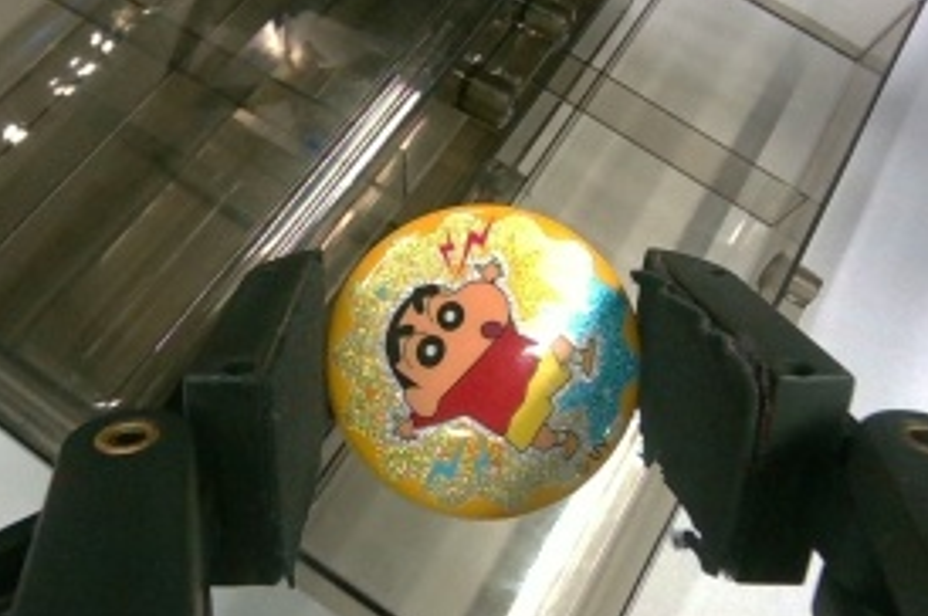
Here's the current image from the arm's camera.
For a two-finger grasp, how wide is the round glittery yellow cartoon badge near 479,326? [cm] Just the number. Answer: 3.7
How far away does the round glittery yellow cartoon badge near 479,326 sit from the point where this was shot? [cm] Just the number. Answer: 8.7
